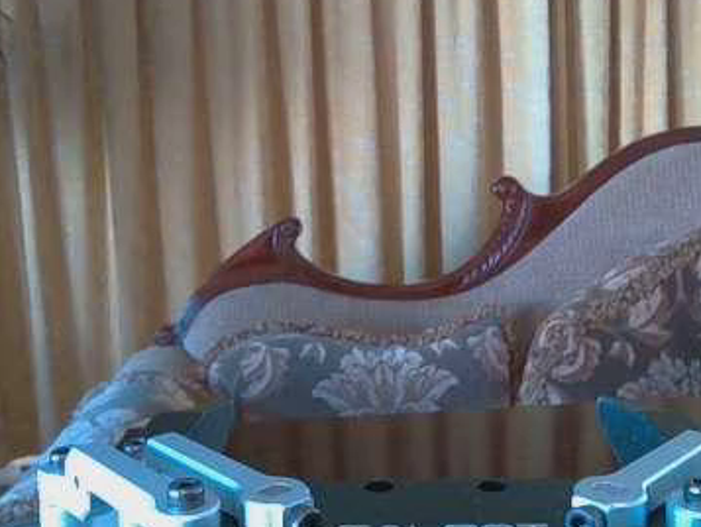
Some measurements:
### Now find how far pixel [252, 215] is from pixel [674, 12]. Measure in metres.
1.515

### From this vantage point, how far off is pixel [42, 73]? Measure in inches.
94.2

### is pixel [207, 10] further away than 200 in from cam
no

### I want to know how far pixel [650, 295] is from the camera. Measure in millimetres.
1718

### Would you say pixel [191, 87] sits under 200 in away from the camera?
yes

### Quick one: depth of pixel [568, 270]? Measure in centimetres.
190.5

